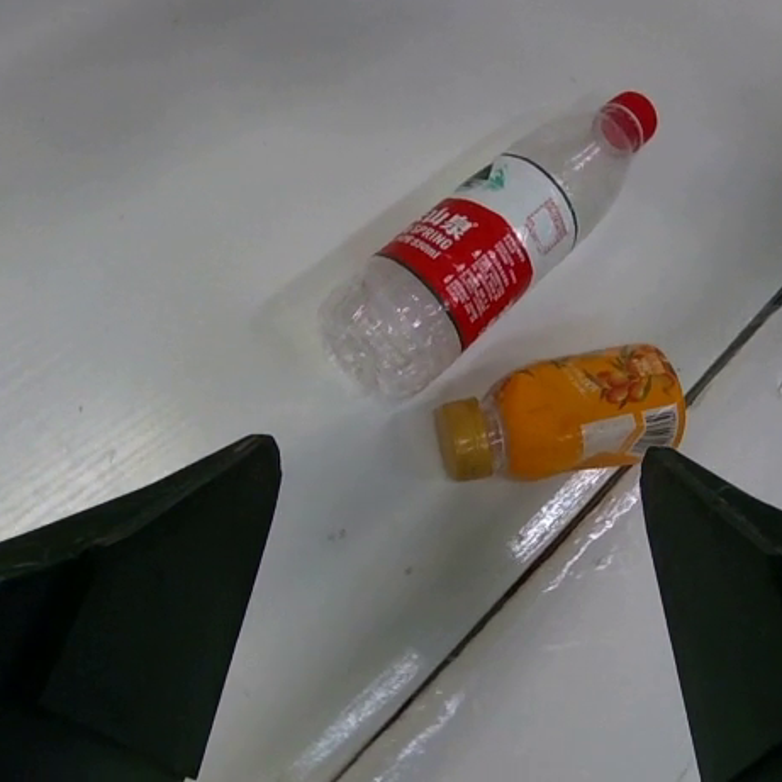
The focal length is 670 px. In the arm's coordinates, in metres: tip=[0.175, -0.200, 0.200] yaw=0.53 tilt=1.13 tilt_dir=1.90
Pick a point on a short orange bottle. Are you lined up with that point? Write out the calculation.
Short orange bottle: at (594, 409)
Where the gripper would land if lowered straight down: (321, 490)
Error right in the image ≈ 0.115 m
Error up in the image ≈ 0.037 m
Image right, in the arm's axes = (cos(yaw), sin(yaw)) = (cos(0.53), sin(0.53)) = (0.863, 0.506)
Image up, in the arm's axes = (-sin(yaw), cos(yaw)) = (-0.506, 0.863)
Move = error right × image right + error up × image up = 0.115 × (0.863, 0.506) + 0.037 × (-0.506, 0.863) = (0.081, 0.090) m
Target = tip + move = (0.175, -0.200) + (0.081, 0.090) = (0.256, -0.110) m
Distance to move = √(0.081² + 0.090²) = 0.121 m
Lined up (within 0.02 m)? 0.121 ≥ 0.02, so no
